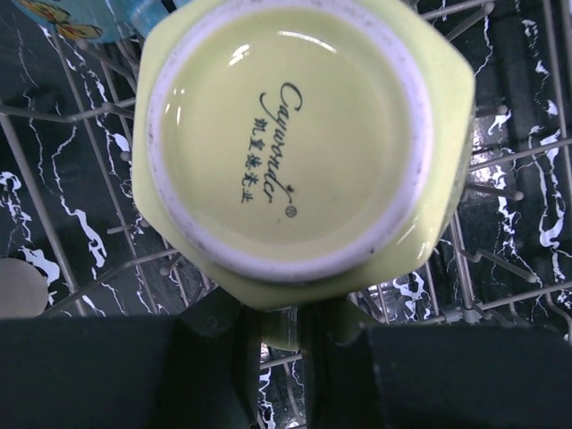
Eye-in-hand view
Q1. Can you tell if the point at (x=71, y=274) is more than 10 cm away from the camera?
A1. Yes.

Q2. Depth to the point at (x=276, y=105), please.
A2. 7.6 cm.

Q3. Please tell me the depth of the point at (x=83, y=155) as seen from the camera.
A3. 28.4 cm.

